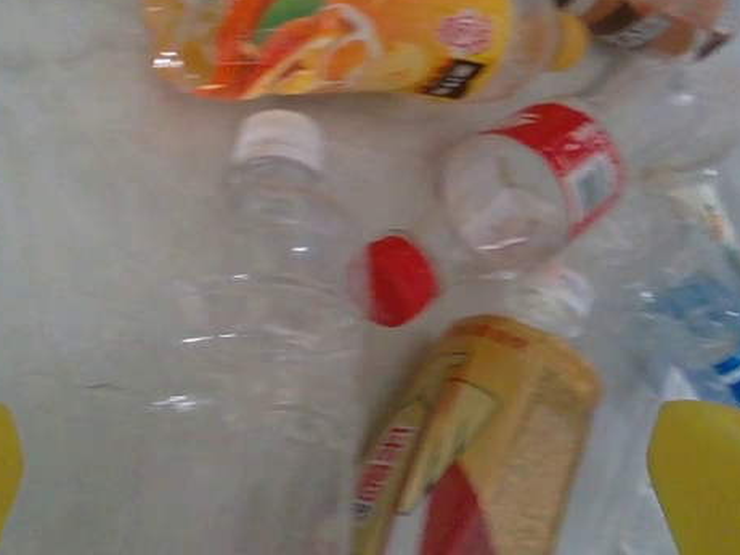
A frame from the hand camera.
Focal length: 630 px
Input: Which side of the photo, top or bottom, should a crop start from so that the red cap at pixel (392, 278) disappears before the red-and-gold bottle at pixel (482, 453)?
Output: top
Input: Tracing a straight line with your finger from the red-and-gold bottle at pixel (482, 453) toward the orange-labelled bottle at pixel (337, 20), do you move left or right?
Output: left
Input: Would a coin placed midway between the red-and-gold bottle at pixel (482, 453) and the orange-labelled bottle at pixel (337, 20) be on the right of the orange-labelled bottle at pixel (337, 20) in the photo?
Output: yes
